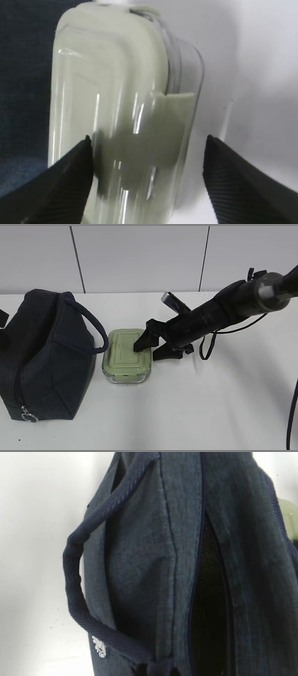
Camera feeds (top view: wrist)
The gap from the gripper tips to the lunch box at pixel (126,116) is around 3cm.
